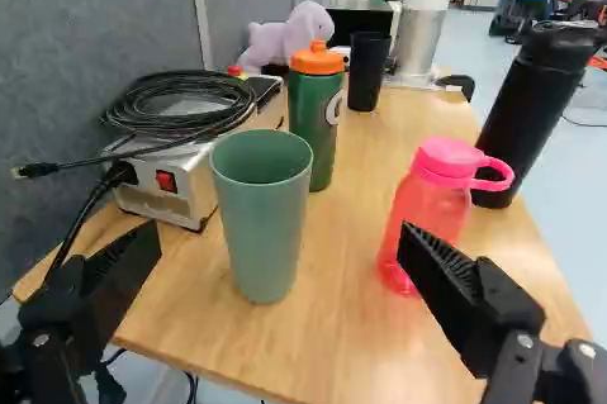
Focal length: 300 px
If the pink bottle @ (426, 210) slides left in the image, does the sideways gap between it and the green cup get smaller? yes
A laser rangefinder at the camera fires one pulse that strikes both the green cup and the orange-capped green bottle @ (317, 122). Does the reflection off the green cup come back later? no
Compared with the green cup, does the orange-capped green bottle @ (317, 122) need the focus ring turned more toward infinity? yes
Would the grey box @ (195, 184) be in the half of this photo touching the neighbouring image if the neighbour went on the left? yes
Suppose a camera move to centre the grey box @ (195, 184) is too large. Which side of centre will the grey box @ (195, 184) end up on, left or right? right
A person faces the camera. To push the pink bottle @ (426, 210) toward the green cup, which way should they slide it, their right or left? right
